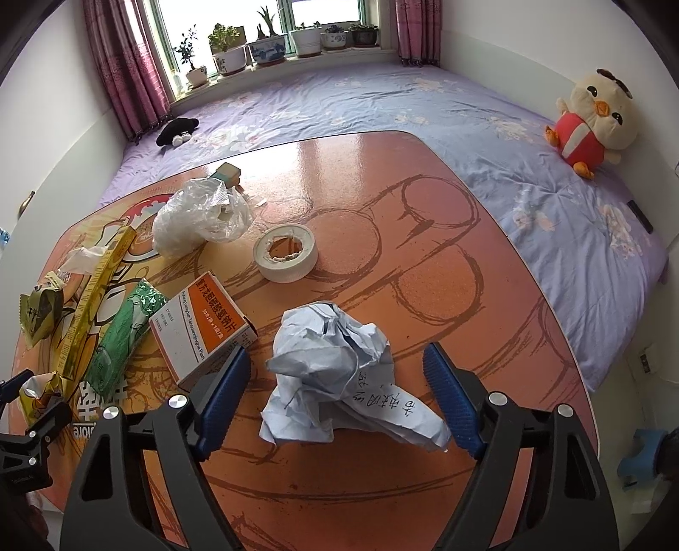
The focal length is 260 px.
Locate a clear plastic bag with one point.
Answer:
(199, 216)

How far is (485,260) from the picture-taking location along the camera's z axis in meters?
0.152

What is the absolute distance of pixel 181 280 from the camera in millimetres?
158

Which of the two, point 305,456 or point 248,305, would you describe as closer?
point 305,456

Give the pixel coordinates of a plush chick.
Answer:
(594, 118)

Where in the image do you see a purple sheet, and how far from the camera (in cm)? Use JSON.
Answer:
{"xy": [530, 148], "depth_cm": 68.8}

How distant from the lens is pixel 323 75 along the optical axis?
47.51 inches

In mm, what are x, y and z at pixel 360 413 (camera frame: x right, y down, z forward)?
(7, 46, 81)

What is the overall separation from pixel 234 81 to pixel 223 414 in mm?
1729

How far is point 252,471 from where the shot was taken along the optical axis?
0.297ft

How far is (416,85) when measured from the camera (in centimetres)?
108.2

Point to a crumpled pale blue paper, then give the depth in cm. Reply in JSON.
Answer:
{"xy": [339, 368], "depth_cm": 7.0}

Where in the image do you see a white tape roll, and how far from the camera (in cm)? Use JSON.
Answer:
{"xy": [283, 253], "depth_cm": 15.4}

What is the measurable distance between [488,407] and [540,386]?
75 mm

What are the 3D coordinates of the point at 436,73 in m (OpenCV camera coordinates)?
(0.626, -1.319, 1.202)

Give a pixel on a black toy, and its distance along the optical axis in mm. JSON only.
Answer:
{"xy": [176, 129], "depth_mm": 907}

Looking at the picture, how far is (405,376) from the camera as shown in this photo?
0.377ft

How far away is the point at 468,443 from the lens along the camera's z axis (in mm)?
61

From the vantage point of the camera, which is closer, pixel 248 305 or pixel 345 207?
pixel 248 305

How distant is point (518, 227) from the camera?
1.615ft

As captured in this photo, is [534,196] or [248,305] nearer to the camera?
[248,305]

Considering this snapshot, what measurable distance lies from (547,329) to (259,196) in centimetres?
23.5

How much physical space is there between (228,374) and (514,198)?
730 mm
